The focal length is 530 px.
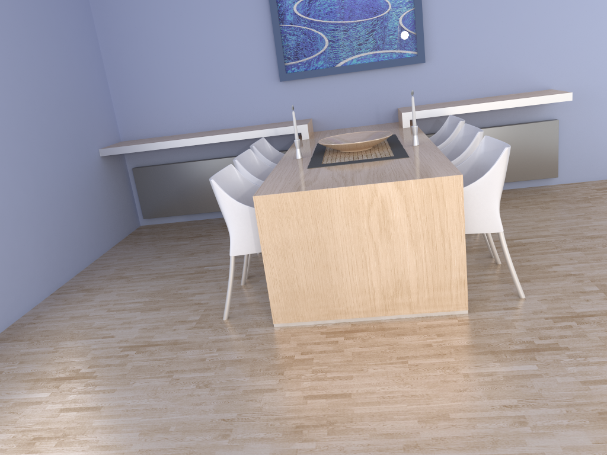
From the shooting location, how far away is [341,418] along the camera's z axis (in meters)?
2.00

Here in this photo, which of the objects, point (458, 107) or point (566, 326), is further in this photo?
point (458, 107)

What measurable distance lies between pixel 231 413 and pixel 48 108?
2.86 metres

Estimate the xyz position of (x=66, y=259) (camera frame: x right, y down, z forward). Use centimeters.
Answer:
(-176, 24, 391)

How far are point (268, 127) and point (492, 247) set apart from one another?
2.17 metres

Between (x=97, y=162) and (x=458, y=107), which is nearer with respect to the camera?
(x=458, y=107)

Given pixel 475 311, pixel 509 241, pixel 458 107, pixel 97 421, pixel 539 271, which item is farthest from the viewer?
pixel 458 107

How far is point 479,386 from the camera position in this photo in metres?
2.08

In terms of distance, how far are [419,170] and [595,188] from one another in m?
2.59

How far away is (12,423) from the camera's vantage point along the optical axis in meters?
2.24

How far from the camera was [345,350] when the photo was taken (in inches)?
97.0

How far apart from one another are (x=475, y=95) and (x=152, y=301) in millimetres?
3171

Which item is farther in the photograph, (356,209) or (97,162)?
(97,162)

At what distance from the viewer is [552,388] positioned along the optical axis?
6.59ft

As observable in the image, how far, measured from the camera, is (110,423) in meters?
2.15

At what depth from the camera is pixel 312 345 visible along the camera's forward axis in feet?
8.37

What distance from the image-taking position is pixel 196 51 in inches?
184

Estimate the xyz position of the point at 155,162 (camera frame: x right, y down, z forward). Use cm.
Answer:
(-141, -62, 501)

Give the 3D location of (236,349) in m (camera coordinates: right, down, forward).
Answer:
(-0.33, 0.60, 2.61)

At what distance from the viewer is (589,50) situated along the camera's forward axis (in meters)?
4.36

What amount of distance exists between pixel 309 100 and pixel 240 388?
3.05 meters

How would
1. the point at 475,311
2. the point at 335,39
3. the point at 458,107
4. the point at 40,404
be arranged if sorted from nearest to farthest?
the point at 40,404 → the point at 475,311 → the point at 458,107 → the point at 335,39

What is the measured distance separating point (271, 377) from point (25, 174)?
2343mm
